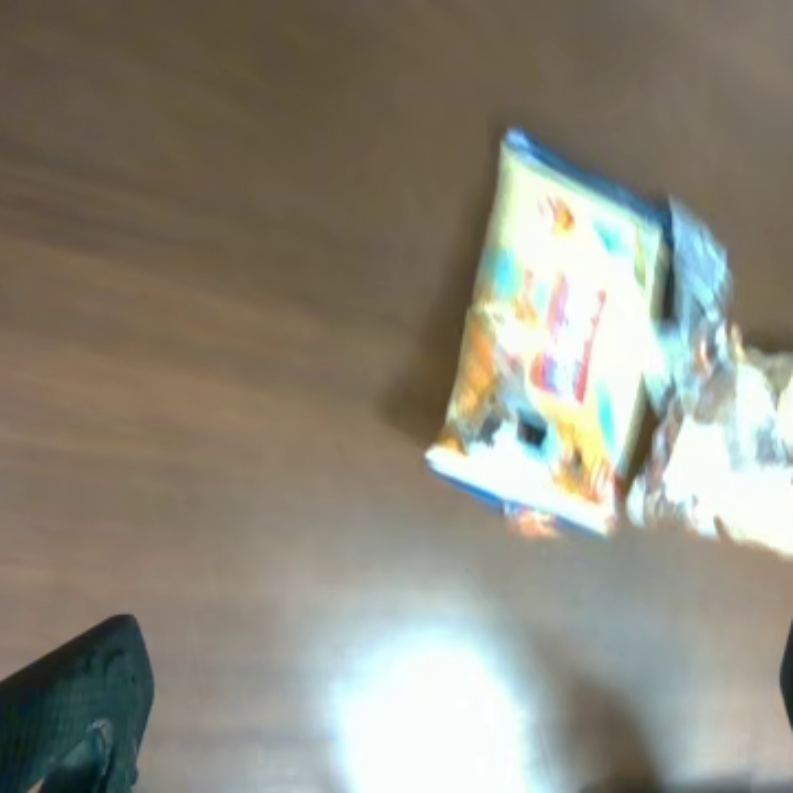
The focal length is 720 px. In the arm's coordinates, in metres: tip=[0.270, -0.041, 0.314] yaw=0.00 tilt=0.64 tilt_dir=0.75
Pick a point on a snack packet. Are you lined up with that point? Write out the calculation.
Snack packet: at (536, 441)
Spot straight below the gripper: (178, 438)
Offset right in the picture ≈ 0.194 m
Offset up in the picture ≈ -0.004 m
Picture right, in the arm's axes = (cos(yaw), sin(yaw)) = (cos(0.00), sin(0.00)) = (1.000, 0.000)
Picture up, in the arm's axes = (-sin(yaw), cos(yaw)) = (0.000, 1.000)
Move = offset right × picture right + offset up × picture up = 0.194 × (1.000, 0.000) + (-0.004) × (0.000, 1.000) = (0.194, -0.004) m
Target = tip + move = (0.270, -0.041) + (0.194, -0.004) = (0.464, -0.045) m
Length of the move = √(0.194² + (-0.004)²) = 0.194 m
Lined up (within 0.02 m)? 0.194 ≥ 0.02, so no
